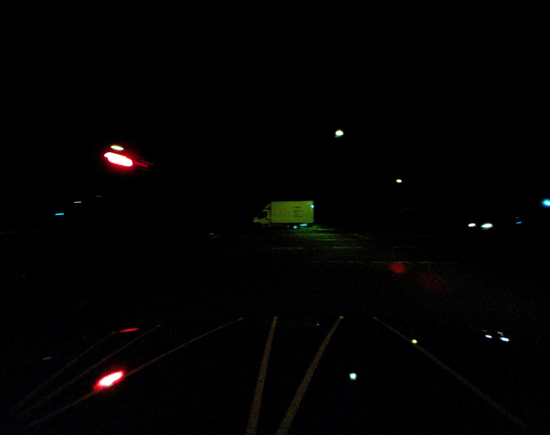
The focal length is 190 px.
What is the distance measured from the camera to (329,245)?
398 inches

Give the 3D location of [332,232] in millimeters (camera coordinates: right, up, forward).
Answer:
(4753, -1051, 16211)

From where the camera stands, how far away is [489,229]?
1430 centimetres

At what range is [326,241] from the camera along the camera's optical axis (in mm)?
11417

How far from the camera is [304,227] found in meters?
20.7

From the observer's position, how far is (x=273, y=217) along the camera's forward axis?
2046 cm

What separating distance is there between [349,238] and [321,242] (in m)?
2.76

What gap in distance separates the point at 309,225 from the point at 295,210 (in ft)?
8.48

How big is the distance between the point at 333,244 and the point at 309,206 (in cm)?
1012

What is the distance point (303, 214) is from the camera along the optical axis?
2016cm

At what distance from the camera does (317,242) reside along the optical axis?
11.1 meters

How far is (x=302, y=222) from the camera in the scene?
20686 millimetres

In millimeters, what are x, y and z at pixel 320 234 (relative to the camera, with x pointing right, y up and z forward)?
(3330, -1129, 14614)

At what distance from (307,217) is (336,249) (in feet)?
36.9

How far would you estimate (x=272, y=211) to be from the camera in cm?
2041

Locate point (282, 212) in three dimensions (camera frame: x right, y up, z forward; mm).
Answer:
(653, 775, 21156)
